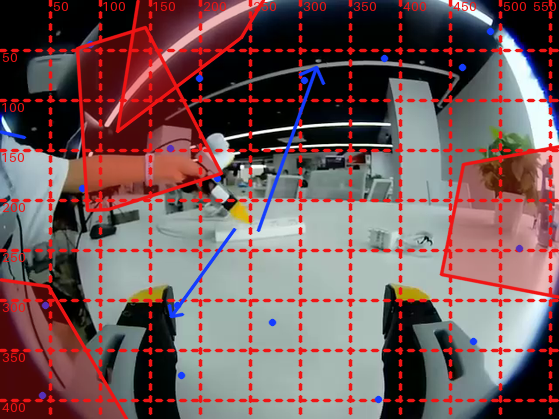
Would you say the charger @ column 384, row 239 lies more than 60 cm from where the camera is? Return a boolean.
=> False
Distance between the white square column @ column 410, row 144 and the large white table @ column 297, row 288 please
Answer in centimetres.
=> I get 280.8 cm.
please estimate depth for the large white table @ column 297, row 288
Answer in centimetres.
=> It's roughly 20.6 cm from the lens.
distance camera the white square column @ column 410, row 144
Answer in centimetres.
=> It's 203.7 cm away.
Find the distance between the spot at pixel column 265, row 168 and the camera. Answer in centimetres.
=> 475.2 cm.
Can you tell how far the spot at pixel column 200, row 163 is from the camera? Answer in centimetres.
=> Estimated at 34.8 cm.
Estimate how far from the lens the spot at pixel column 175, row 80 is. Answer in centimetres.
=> I'd estimate 230.7 cm.
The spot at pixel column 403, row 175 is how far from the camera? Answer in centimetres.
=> That's 217.1 cm.
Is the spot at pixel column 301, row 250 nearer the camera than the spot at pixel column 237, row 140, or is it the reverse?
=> Pretty sure it's the spot at pixel column 301, row 250.
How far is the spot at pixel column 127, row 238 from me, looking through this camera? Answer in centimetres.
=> It's roughly 35.2 cm from the lens.
